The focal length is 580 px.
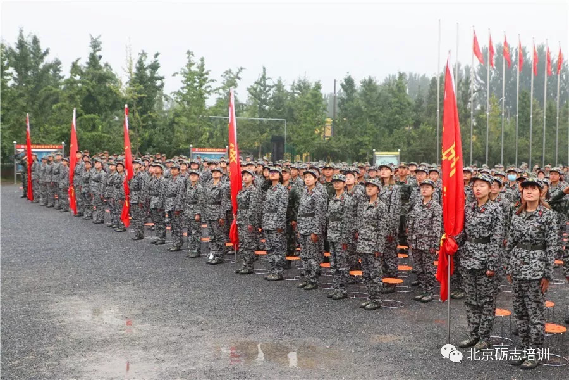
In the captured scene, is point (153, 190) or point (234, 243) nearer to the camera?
point (234, 243)

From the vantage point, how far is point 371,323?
8023mm

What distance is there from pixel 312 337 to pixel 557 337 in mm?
3083

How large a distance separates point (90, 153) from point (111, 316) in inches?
1125

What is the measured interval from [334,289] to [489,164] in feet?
105

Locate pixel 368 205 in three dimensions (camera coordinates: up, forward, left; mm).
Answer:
(-243, 9102, -1322)

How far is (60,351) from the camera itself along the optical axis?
693cm

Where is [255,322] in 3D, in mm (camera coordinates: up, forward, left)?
(-1844, 8086, 409)

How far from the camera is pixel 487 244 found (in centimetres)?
676

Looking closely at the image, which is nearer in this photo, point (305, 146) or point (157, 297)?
point (157, 297)

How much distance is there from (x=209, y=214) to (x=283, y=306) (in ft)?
13.8

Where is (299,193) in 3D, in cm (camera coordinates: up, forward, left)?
(-8, 1284, -34)

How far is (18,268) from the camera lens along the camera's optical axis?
12.1m

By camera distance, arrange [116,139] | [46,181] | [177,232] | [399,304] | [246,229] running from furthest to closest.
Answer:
[116,139]
[46,181]
[177,232]
[246,229]
[399,304]

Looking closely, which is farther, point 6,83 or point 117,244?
point 6,83

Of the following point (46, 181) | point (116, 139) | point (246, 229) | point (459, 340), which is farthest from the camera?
point (116, 139)

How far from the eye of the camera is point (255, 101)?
1900 inches

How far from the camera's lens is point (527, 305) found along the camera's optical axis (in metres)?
6.34

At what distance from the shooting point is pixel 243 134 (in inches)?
1623

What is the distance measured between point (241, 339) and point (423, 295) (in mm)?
3499

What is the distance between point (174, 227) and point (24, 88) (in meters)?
34.2

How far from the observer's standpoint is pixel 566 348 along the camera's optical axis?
688 cm

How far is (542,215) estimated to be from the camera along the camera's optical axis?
6309mm
